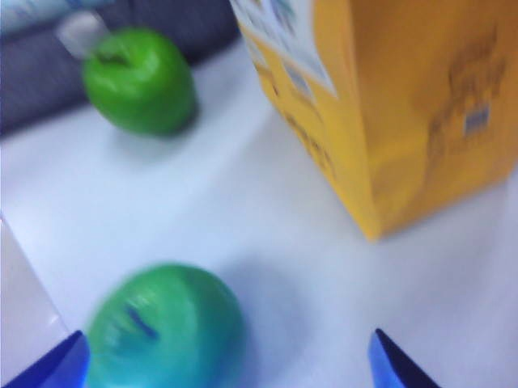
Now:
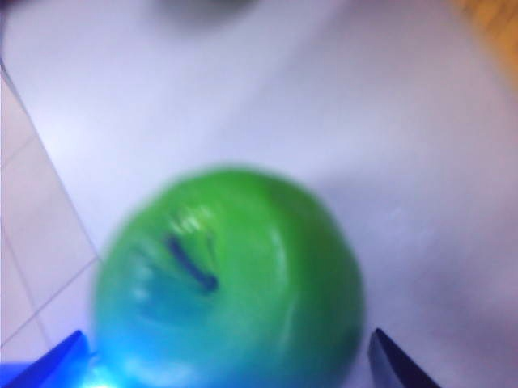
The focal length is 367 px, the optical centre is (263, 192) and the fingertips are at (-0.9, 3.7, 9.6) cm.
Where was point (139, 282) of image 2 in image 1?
[112, 337]
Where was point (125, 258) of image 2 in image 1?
[103, 324]
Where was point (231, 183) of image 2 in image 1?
[165, 274]
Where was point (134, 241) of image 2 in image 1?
[108, 314]
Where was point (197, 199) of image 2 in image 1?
[145, 286]
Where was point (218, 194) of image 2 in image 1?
[158, 281]
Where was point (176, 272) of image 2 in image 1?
[134, 329]
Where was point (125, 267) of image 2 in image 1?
[103, 329]
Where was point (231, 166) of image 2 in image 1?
[165, 262]
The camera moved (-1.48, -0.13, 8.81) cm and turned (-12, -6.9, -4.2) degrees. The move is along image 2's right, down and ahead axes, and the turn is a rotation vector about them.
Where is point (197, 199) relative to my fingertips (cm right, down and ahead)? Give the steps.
Match in image 1: (145, 286)
Lens distortion: small
With the camera's turn undone = (145, 286) rotated by (12, 6.9, 4.2) degrees = (191, 199)
Shift in x = 191 - 197 = -6 px, too small to triangulate
Depth by eye: about 10.4 cm
Right of the camera = (x - centre x) * depth / focal length = (197 - 263) * 10.4 / 367 = -1.9 cm
Down from the camera = (y - centre y) * depth / focal length = (199 - 192) * 10.4 / 367 = 0.2 cm
Offset = (right, down, depth) - fingertips = (-1.9, 0.2, 10.4) - (-0.9, 3.7, 9.6) = (-1.0, -3.5, 0.8) cm
If I closed now, would that point be between the fingertips? no
